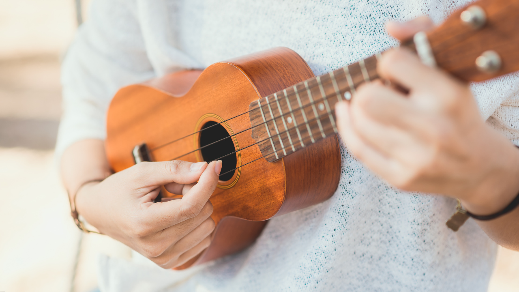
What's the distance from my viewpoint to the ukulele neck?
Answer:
30.5 cm
